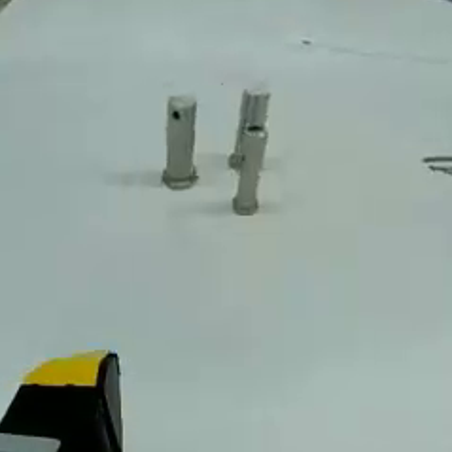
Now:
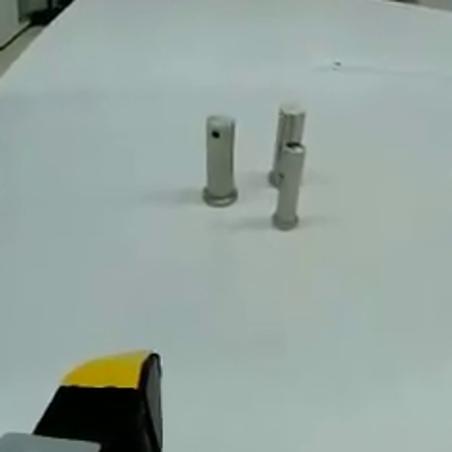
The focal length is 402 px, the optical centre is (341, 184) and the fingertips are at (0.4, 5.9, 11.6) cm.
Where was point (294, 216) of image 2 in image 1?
[254, 201]
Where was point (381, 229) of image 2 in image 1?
[341, 216]
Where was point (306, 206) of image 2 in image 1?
[267, 191]
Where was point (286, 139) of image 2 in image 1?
[248, 121]
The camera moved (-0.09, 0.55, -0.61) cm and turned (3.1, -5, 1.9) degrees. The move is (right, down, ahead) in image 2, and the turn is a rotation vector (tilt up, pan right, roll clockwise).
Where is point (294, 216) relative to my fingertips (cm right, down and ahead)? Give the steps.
In image 1: (254, 201)
Lens distortion: small
Without the rotation = (254, 201) rotated by (-3.1, 5, -1.9) degrees = (291, 225)
Shift in y = 225 - 216 = 9 px, too small to triangulate
Depth: about 27.9 cm
Right of the camera = (x - centre x) * depth / focal length = (294 - 341) * 27.9 / 402 = -3.3 cm
Down from the camera = (y - centre y) * depth / focal length = (216 - 184) * 27.9 / 402 = 2.2 cm
From the fingertips = (right, down, depth) - fingertips = (-3.3, 2.2, 27.9) - (0.4, 5.9, 11.6) = (-3.7, -3.7, 16.3) cm
Would closing now pinch that exact spot? no
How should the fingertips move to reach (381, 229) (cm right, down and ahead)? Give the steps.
In image 1: (341, 216)
Lens distortion: small
Without the rotation = (341, 216) rotated by (-3.1, 5, -1.9) degrees = (378, 238)
Shift in y = 238 - 229 = 9 px, too small to triangulate
Depth: about 29.9 cm
Right of the camera = (x - centre x) * depth / focal length = (381 - 341) * 29.9 / 402 = 3.0 cm
Down from the camera = (y - centre y) * depth / focal length = (229 - 184) * 29.9 / 402 = 3.3 cm
From the fingertips = (right, down, depth) - fingertips = (3.0, 3.3, 29.9) - (0.4, 5.9, 11.6) = (2.6, -2.6, 18.3) cm
Would closing now pinch that exact spot? no
